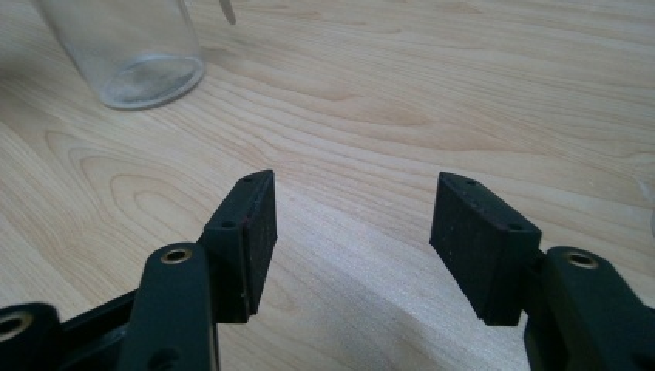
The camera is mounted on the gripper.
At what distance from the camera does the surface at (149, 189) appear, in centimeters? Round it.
roughly 17cm
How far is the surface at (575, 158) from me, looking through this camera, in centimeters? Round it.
roughly 17cm
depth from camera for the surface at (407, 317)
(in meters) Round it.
roughly 0.12m
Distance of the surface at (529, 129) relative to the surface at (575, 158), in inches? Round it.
roughly 1in
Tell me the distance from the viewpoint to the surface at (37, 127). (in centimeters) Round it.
roughly 21cm
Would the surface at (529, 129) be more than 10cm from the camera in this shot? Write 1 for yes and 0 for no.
1
